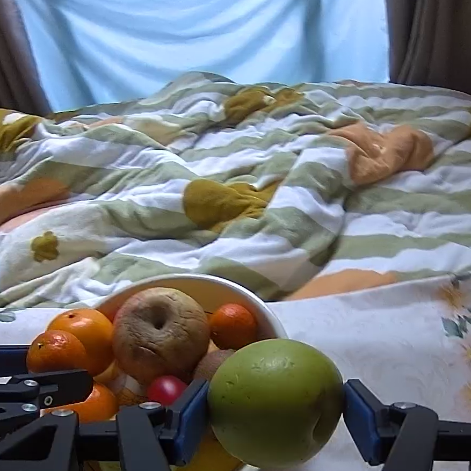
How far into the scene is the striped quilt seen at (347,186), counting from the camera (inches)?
27.5 in

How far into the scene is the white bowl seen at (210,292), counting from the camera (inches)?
12.3 in

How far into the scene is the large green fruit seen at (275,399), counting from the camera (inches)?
4.7 in

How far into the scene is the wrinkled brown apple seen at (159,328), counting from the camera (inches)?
10.2 in

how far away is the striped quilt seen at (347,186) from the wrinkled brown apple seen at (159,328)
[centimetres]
53.2 cm

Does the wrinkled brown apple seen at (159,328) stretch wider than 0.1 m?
nope

